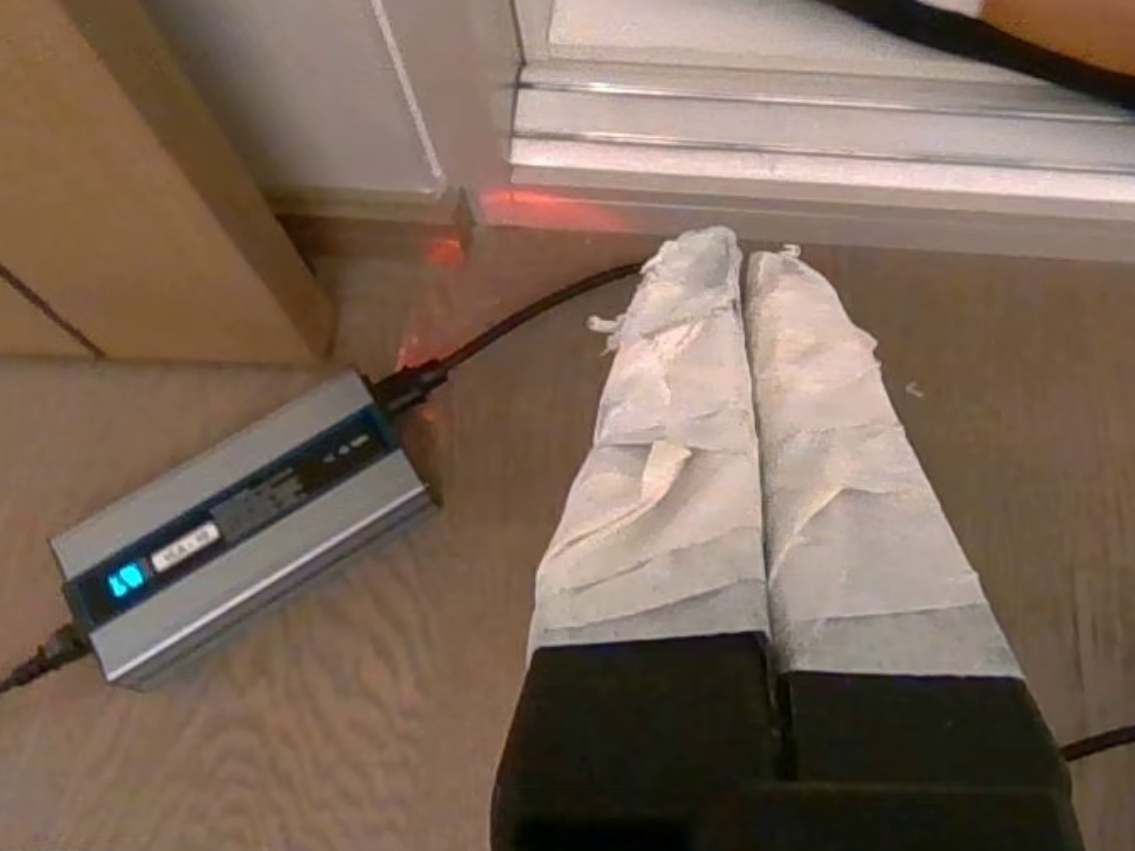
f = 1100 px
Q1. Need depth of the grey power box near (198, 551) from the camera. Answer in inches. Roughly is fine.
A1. 26 in

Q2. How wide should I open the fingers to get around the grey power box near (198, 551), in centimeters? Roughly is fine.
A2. 10 cm

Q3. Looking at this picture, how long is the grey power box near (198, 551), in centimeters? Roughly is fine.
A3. 21 cm

